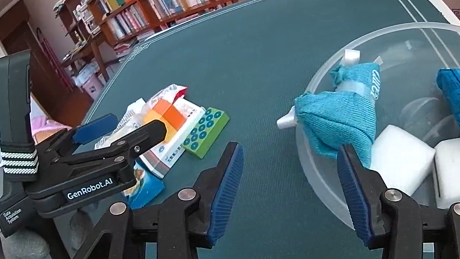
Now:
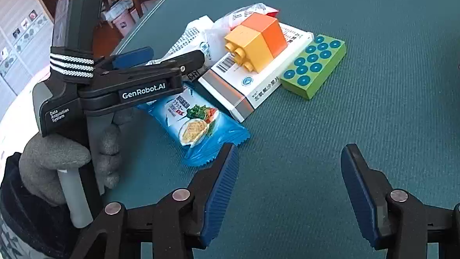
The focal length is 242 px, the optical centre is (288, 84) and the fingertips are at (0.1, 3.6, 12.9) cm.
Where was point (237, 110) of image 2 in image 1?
[157, 169]
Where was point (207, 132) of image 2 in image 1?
[139, 186]
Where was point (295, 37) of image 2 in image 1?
[192, 112]
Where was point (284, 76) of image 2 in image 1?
[184, 143]
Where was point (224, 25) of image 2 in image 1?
[146, 109]
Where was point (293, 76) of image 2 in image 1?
[188, 143]
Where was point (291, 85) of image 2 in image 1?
[189, 150]
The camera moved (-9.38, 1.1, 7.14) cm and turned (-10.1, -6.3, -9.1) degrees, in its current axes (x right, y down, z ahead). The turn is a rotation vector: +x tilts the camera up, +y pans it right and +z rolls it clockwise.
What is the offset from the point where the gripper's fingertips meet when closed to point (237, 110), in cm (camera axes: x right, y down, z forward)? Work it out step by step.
In image 1: (157, 169)
Lens distortion: too large to triangulate
Depth by eye ~ 19.3 cm
Right of the camera = (x - centre x) * depth / focal length = (237 - 288) * 19.3 / 242 = -4.1 cm
Down from the camera = (y - centre y) * depth / focal length = (110 - 84) * 19.3 / 242 = 2.1 cm
Offset = (right, down, depth) - fingertips = (-4.1, 2.1, 19.3) - (0.1, 3.6, 12.9) = (-4.2, -1.5, 6.4) cm
If I closed now, would that point be between the fingertips? no
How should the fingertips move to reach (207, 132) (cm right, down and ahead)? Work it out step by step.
In image 1: (139, 186)
Lens distortion: too large to triangulate
Depth by eye ~ 18.2 cm
Right of the camera ~ -6.5 cm
Down from the camera ~ 3.8 cm
Offset = (right, down, depth) - fingertips = (-6.5, 3.8, 18.2) - (0.1, 3.6, 12.9) = (-6.6, 0.2, 5.3) cm
If I closed now, would that point be between the fingertips? no
